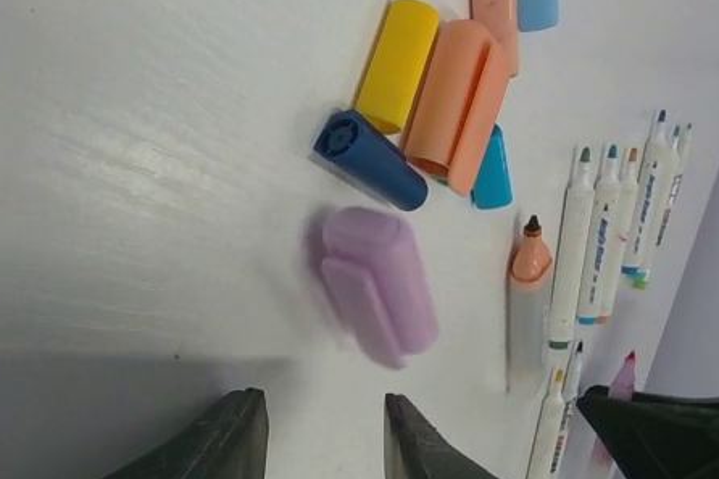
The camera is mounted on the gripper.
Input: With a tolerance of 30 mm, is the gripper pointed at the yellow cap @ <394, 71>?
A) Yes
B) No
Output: B)
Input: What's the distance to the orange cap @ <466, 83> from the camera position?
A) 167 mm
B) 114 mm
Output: A)
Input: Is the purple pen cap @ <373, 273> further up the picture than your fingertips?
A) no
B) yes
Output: B)
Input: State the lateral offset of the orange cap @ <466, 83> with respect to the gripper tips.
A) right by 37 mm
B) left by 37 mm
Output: A)
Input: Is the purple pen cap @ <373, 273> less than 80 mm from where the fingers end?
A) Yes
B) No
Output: A)
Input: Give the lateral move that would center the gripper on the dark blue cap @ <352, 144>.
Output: right by 6 mm
